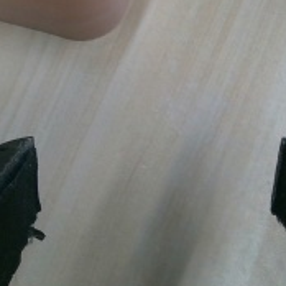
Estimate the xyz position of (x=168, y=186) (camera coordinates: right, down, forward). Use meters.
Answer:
(0.010, 0.018, 0.148)

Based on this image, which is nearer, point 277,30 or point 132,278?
point 132,278

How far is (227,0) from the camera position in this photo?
0.17 metres

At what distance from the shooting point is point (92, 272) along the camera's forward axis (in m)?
0.14

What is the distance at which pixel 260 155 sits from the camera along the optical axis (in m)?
0.15

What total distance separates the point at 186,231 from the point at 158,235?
0.45 inches

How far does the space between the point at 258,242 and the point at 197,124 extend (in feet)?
0.18

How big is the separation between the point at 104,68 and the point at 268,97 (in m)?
0.07

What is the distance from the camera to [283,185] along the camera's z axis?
0.317 feet

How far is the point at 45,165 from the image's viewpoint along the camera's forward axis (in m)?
0.15

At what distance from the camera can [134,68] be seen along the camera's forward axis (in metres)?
0.16

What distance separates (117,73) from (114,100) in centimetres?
1.3

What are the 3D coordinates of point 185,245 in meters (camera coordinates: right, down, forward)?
(0.016, 0.041, 0.144)

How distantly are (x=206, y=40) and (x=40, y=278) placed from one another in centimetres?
12.4

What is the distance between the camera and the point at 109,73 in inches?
6.20

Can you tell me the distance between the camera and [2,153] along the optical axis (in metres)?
0.09

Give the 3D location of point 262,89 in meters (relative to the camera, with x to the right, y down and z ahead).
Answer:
(0.052, -0.023, 0.158)

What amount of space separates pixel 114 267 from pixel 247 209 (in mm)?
58

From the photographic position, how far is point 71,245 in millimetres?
142

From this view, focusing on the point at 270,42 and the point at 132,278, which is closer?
the point at 132,278
